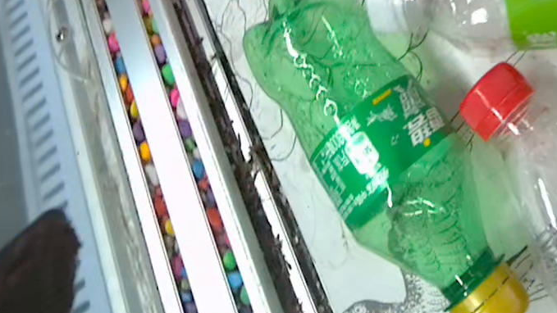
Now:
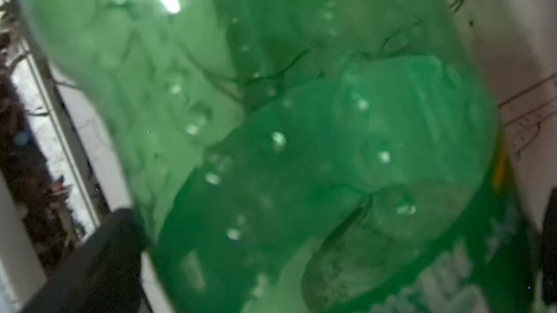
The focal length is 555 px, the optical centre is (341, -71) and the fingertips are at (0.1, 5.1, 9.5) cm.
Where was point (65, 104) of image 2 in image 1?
[277, 192]
